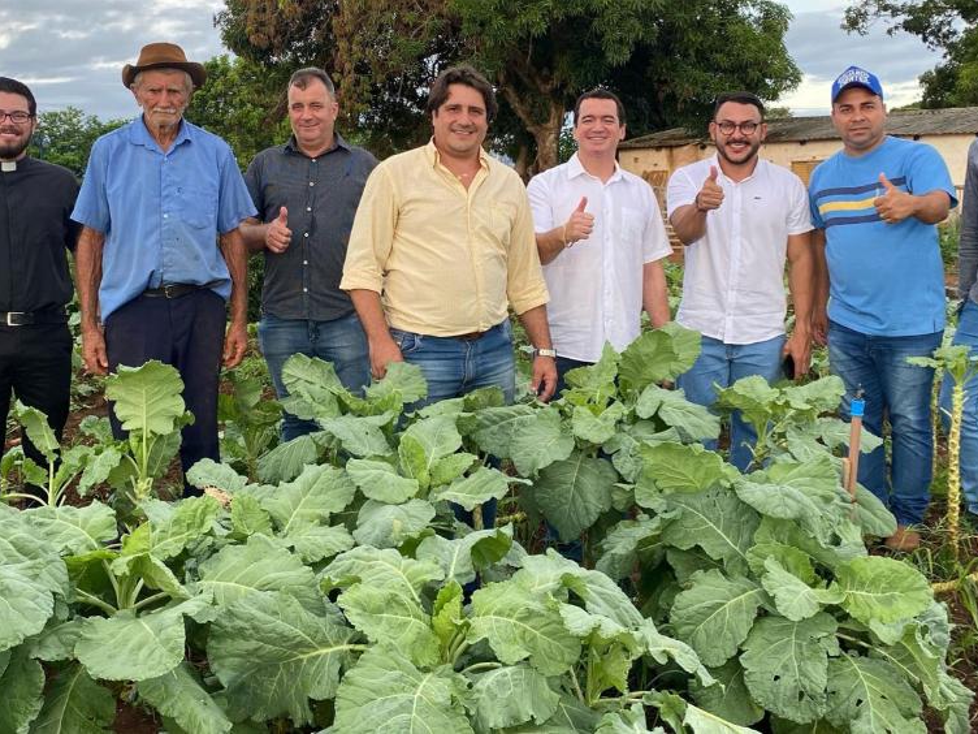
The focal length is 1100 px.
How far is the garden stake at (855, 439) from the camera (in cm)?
312.1
